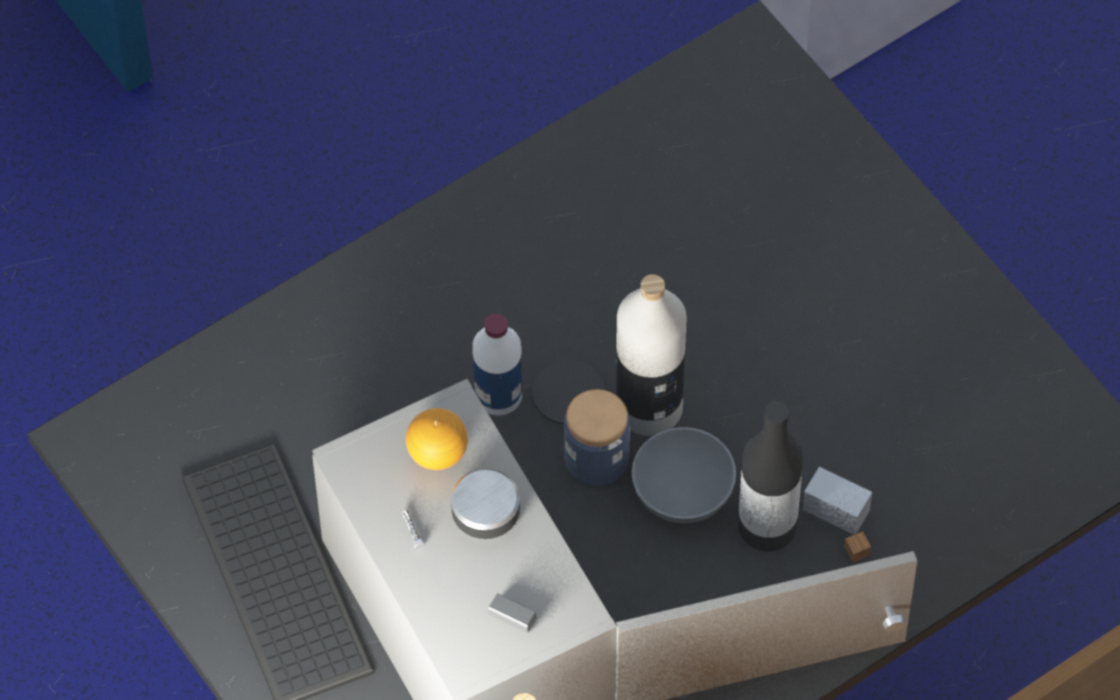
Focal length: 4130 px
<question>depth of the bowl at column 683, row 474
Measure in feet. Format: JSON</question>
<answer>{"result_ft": 17.7}</answer>
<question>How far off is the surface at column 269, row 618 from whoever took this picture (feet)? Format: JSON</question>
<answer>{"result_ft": 17.3}</answer>
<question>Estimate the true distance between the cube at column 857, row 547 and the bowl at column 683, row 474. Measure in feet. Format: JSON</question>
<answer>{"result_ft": 0.8}</answer>
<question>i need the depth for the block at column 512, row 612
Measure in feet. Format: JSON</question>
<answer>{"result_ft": 16.5}</answer>
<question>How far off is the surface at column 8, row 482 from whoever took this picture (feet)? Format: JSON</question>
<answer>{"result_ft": 20.7}</answer>
